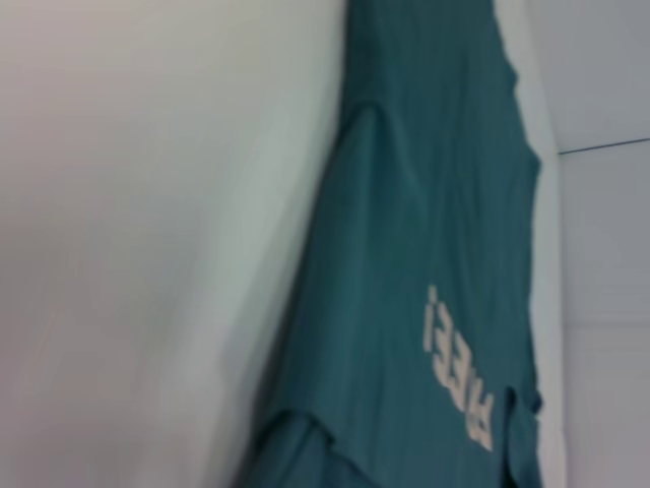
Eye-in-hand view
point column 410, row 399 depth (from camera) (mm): 346
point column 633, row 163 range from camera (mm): 1131
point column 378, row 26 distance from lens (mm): 344
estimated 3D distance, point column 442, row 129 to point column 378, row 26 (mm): 142
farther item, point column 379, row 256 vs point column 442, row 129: point column 442, row 129
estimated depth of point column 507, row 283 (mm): 627
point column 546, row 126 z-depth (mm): 1086
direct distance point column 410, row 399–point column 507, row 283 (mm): 317
